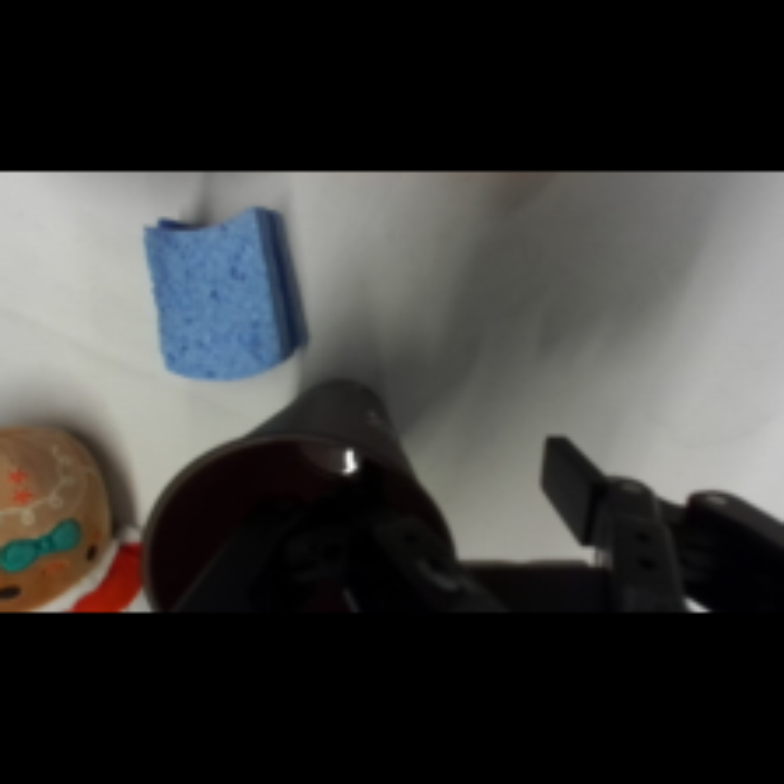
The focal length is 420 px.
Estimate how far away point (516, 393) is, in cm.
23.9
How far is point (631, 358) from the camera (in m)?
0.229
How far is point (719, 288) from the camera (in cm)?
21.6
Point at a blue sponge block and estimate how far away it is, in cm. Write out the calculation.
Pixel: (222, 292)
Endpoints: (214, 224), (239, 379)
Size in pixels = sqrt((239 - 214)^2 + (379 - 224)^2) = 157 px
Real size: about 6.9 cm
Depth = focal length * real size / size in pixels = 420 * 6.9 / 157 = 18.5 cm
